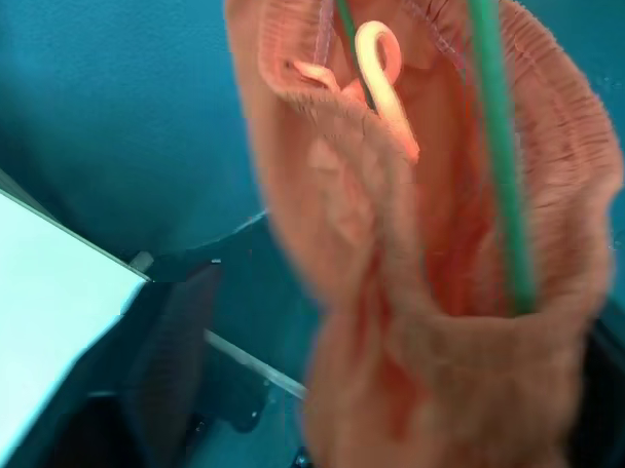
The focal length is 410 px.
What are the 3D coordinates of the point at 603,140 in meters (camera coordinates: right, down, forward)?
(0.057, -0.018, 0.077)

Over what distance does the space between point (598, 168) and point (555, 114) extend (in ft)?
0.052

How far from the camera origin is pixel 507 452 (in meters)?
0.061

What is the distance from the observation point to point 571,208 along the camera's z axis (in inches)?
2.77

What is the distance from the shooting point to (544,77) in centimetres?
8.8

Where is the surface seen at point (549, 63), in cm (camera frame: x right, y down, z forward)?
(5.2, -3.8, 8.8)

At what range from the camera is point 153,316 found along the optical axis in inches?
2.83

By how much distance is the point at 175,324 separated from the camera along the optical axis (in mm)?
76

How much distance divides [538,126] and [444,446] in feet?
0.218

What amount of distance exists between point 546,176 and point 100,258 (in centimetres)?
30.4

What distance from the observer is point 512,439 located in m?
0.061

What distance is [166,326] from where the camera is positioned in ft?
0.237

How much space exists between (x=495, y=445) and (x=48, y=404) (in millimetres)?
69

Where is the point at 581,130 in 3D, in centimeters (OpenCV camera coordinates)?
(5.3, -2.0, 7.9)

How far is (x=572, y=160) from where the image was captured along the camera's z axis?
3.01 inches

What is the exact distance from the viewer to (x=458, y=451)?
0.062 metres
